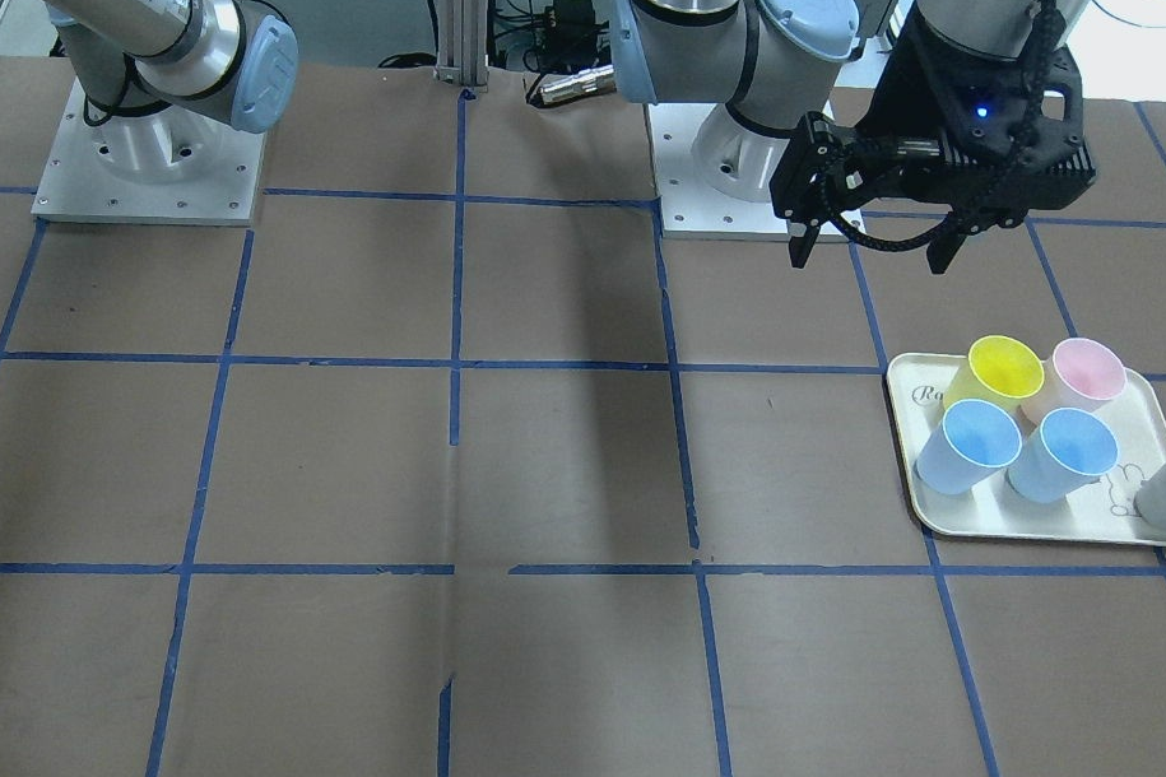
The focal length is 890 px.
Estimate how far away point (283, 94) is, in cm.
95.5
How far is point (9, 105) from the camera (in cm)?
113.6
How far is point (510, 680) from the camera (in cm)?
80.1
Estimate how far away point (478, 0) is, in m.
1.11
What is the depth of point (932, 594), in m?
0.86
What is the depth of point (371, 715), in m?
0.78
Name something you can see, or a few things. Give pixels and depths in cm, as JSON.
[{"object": "pink cup", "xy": [1079, 373], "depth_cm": 94.4}, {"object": "cream plastic tray", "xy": [919, 385], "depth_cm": 98.1}, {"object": "blue cup near tray corner", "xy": [972, 437], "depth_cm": 90.5}, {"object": "yellow cup", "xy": [999, 370], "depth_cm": 93.7}]
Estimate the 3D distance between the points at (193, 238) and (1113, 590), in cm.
105.3
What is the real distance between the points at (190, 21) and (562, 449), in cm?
53.0
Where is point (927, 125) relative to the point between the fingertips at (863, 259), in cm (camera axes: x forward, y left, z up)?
-12.5, 1.5, 4.4
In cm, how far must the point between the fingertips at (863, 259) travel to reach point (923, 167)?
17.3
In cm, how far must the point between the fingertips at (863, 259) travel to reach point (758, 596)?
38.0
